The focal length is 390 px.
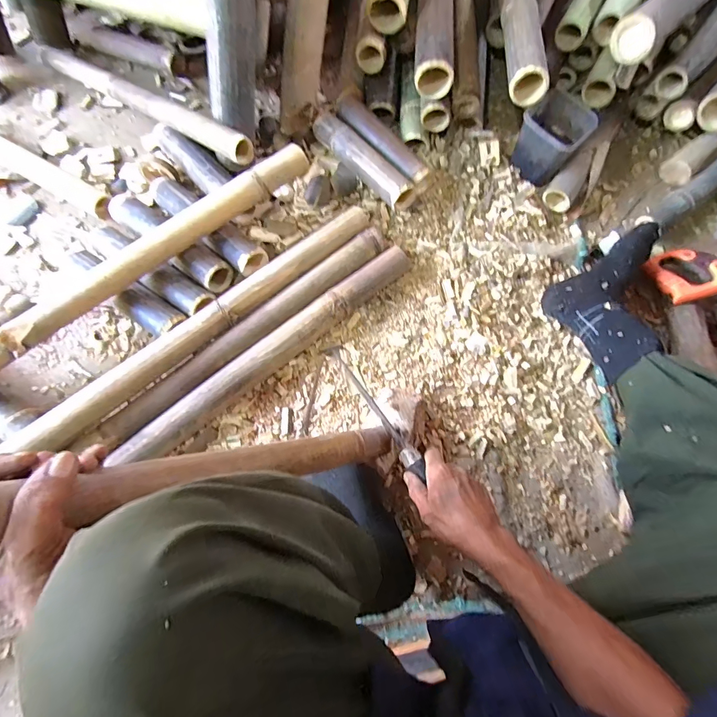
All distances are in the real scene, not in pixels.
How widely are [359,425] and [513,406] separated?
0.260 meters

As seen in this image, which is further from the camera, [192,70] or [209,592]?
[192,70]

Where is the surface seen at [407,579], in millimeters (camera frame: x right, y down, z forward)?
(68, 291, 532)

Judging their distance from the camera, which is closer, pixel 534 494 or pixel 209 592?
pixel 209 592

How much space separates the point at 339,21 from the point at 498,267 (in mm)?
745

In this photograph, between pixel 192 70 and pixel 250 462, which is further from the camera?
pixel 192 70

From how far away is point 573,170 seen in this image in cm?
74.0

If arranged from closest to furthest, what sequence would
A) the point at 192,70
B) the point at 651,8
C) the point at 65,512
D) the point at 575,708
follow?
1. the point at 65,512
2. the point at 575,708
3. the point at 651,8
4. the point at 192,70

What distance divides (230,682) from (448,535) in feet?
1.015

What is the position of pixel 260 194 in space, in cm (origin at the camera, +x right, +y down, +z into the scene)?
(-16.7, -28.6, 67.7)

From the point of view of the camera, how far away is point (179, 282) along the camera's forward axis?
2.218 ft

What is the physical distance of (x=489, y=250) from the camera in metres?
0.734

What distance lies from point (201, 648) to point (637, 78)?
1.135 m

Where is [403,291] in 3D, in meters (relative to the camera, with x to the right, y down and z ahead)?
(0.087, -0.127, 0.720)

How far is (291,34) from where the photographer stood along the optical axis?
2.339ft

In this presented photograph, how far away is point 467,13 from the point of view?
74.6 centimetres

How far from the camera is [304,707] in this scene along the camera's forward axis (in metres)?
0.235

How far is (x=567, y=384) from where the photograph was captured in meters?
0.665

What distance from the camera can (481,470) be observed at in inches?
24.83

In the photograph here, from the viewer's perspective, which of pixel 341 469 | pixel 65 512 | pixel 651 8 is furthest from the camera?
pixel 651 8

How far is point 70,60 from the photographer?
82.2 cm

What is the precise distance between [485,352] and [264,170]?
1.605ft

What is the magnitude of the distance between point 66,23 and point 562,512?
146.0 cm
